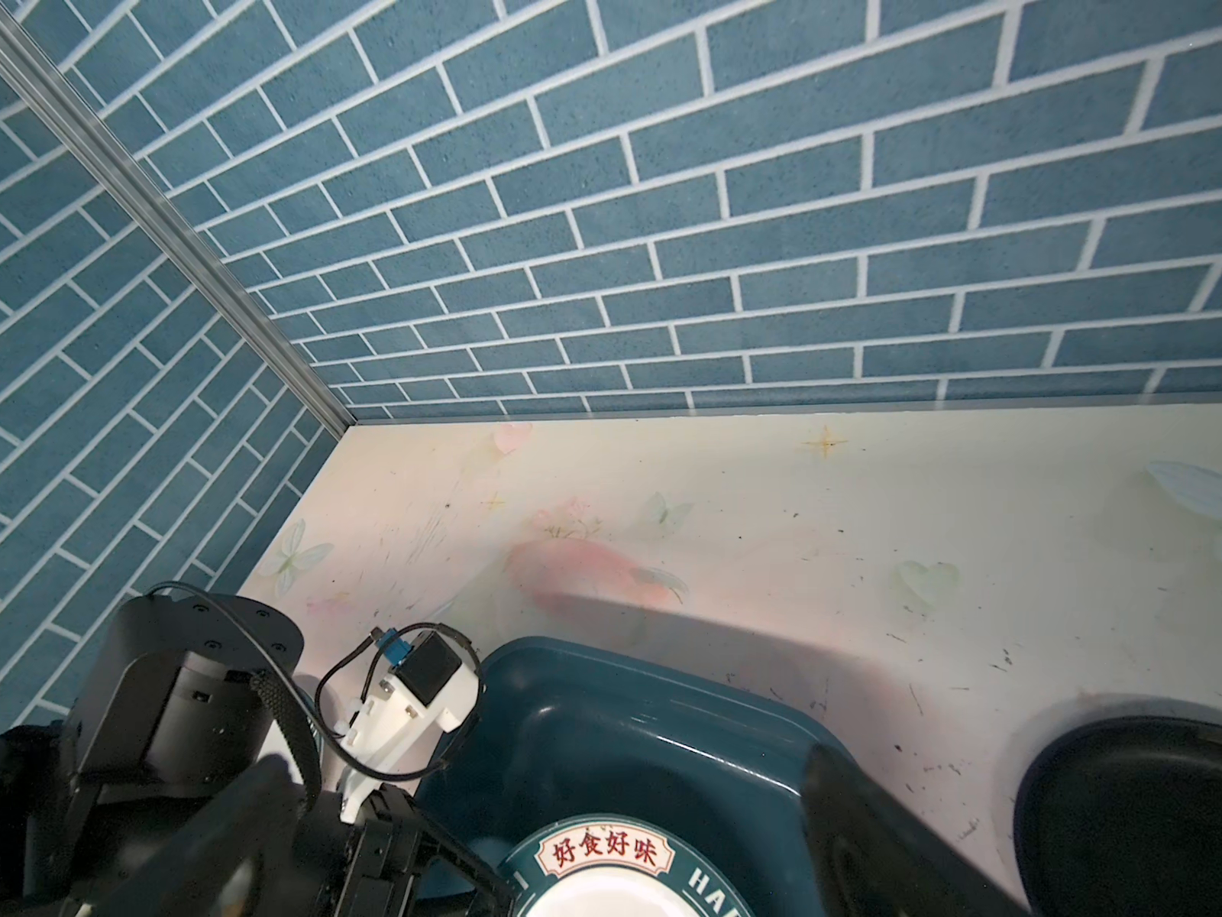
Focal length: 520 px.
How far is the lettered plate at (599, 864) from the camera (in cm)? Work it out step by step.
True span: about 12.1 cm
Opposite edges: (501, 865), (712, 865)
Apparent span = 712 - 501 = 211 px
Depth = focal length * true span / apparent span = 520 * 12.1 / 211 = 29.8 cm
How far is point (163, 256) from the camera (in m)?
0.64
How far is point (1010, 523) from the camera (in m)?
0.36
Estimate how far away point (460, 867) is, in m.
0.26
